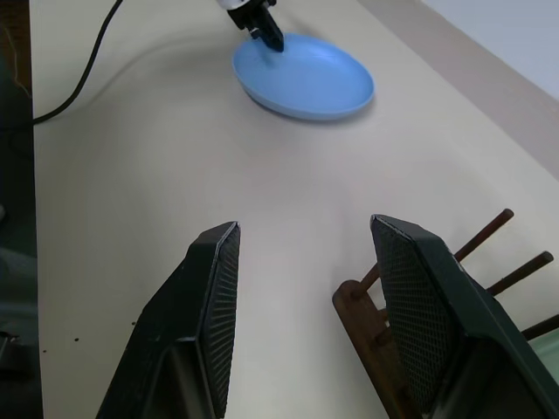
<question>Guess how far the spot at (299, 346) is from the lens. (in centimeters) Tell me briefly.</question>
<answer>Looks like 25.6cm.</answer>
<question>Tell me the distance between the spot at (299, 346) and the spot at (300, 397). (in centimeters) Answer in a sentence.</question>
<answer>That's roughly 3.5cm.</answer>
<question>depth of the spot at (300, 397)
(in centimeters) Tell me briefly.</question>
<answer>Close to 23.4cm.</answer>
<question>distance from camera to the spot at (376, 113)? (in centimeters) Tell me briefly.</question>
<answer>Somewhere near 46.0cm.</answer>
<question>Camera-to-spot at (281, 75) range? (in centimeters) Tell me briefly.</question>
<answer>Maybe 45.8cm.</answer>
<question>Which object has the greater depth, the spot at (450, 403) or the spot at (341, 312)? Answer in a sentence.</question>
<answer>That's the spot at (341, 312).</answer>
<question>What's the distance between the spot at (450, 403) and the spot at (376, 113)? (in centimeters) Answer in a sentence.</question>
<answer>I'd say 44.1cm.</answer>
